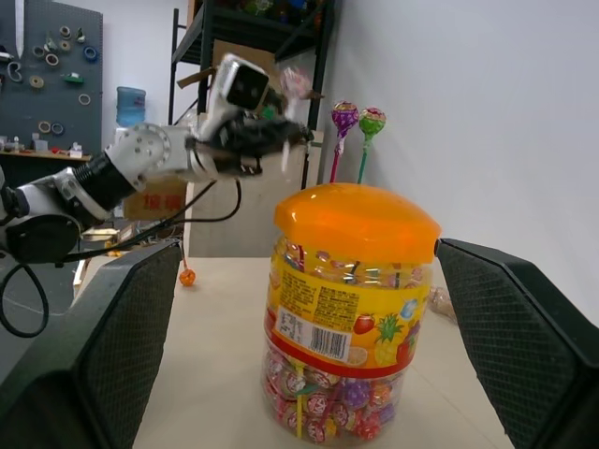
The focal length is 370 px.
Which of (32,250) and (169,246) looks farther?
(32,250)

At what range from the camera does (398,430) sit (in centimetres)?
36.6

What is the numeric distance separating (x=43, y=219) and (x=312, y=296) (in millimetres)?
257

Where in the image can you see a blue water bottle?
(131, 104)

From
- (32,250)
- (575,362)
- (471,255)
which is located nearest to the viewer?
(575,362)

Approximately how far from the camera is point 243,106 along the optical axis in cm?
37.3

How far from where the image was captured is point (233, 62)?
0.348 metres

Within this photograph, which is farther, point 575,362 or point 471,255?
point 471,255

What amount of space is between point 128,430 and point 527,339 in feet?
0.243

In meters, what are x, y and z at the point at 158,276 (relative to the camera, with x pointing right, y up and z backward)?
(-0.031, -0.012, -0.084)

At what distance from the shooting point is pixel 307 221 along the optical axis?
292 millimetres

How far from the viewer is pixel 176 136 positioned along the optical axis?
1.262 ft

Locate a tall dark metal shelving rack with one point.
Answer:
(260, 30)

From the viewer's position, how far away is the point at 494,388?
74 millimetres

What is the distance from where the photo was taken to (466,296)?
86 millimetres

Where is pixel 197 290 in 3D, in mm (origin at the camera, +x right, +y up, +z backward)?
(-159, -109, -599)

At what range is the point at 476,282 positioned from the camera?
0.081 metres

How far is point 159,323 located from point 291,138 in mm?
297

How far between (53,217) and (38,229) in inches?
0.64
